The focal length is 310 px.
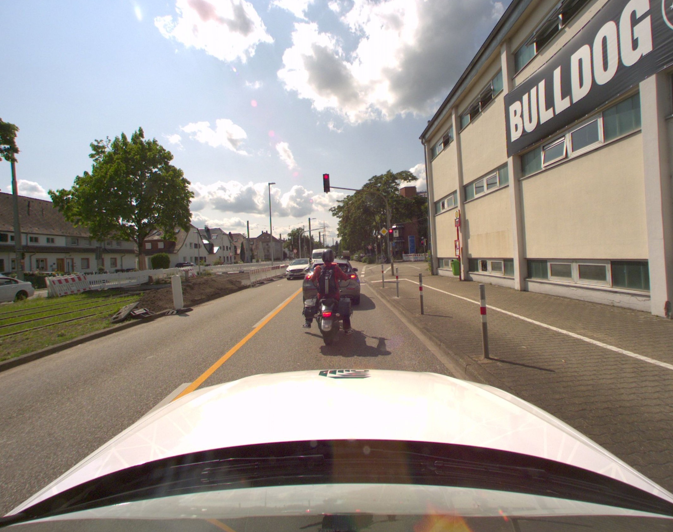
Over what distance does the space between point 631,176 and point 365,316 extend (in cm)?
614

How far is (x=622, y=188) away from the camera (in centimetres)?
611

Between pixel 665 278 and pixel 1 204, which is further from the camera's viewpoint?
pixel 1 204

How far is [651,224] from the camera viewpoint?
545cm

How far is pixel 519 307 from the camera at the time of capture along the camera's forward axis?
7127 mm

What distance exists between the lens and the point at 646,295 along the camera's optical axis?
578cm

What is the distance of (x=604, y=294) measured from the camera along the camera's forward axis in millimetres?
6755

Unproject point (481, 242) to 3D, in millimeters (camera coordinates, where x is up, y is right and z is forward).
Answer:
(954, 5887, 12421)

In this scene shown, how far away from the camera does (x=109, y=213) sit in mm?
23672

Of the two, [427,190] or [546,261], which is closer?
[546,261]

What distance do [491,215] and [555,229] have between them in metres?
3.45

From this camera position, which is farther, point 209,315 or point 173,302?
point 173,302

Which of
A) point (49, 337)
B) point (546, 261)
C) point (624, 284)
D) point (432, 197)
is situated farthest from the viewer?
point (432, 197)

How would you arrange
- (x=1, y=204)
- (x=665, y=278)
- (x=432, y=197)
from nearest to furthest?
(x=665, y=278) → (x=432, y=197) → (x=1, y=204)

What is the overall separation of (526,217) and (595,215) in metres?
2.52

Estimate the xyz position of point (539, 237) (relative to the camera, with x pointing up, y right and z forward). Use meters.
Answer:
(0.82, 5.87, 8.78)

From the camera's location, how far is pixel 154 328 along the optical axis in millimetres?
7523

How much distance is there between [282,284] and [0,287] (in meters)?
13.3

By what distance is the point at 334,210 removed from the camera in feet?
237

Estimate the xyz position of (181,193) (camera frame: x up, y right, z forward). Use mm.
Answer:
(5658, -12250, 24136)

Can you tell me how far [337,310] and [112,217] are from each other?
2387 cm

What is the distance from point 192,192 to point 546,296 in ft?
94.2

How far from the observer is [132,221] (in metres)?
24.5
